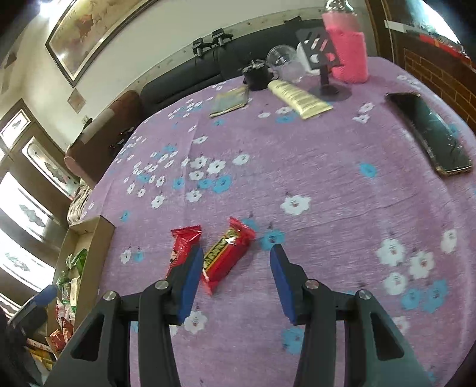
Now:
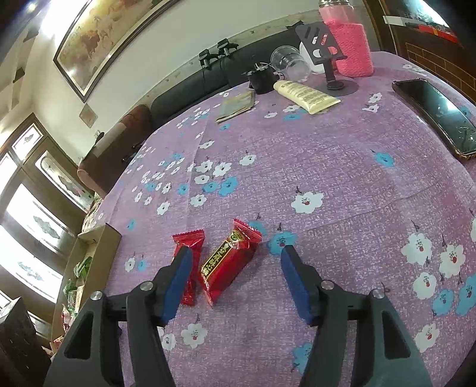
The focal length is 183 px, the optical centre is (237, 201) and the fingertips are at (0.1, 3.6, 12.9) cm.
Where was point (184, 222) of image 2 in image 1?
[179, 216]
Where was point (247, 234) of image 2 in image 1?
[242, 231]
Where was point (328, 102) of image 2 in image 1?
[320, 108]
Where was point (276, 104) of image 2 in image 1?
[270, 104]
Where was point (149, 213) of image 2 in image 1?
[143, 205]
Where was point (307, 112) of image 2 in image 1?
[299, 116]
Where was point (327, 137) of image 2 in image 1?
[317, 143]
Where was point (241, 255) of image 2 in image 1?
[237, 250]
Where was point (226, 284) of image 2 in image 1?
[223, 275]
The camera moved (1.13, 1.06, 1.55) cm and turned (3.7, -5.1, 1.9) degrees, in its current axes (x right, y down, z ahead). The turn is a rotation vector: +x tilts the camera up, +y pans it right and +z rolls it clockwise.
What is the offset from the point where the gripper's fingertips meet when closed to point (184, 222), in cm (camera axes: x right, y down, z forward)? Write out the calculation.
Same point in image 1: (179, 216)
Lens distortion: small
Without the rotation = (179, 216) rotated by (-3.7, 5.1, -1.9) degrees = (197, 229)
Disparity in x = 197 − 184 = 13 px
Pixels from centre = 197 − 237 = -40 px
Depth = (focal length × move right − pixels from centre × move ahead) / disparity = (183 × 1.13 − (-40) × 1.55) / 13 = (206.79 − (-62)) / 13 = 268.79 / 13 = 20.7 cm
Right of the camera ≈ -6.2 cm
Down from the camera ≈ 2.4 cm
From the fingertips = (right, down, depth) − fingertips = (-6.2, 2.4, 20.7) − (0.1, 3.6, 12.9) = (-6.3, -1.2, 7.8) cm
Between the fingers? no
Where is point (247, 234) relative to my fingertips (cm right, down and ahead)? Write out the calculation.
Same point in image 1: (242, 231)
Lens distortion: small
Without the rotation = (242, 231) rotated by (-3.7, 5.1, -1.9) degrees = (260, 243)
Disparity in x = 260 − 247 = 13 px
Pixels from centre = 260 − 237 = 23 px
Depth = (focal length × move right − pixels from centre × move ahead) / disparity = (183 × 1.13 − 23 × 1.55) / 13 = (206.79 − 35.65) / 13 = 171.14 / 13 = 13.2 cm
Right of the camera = (x − centre x) × depth / focal length = (247 − 237) × 13.2 / 183 = 0.7 cm
Down from the camera = (y − centre y) × depth / focal length = (234 − 201) × 13.2 / 183 = 2.4 cm
From the fingertips = (right, down, depth) − fingertips = (0.7, 2.4, 13.2) − (0.1, 3.6, 12.9) = (0.6, -1.2, 0.3) cm
Between the fingers? maybe
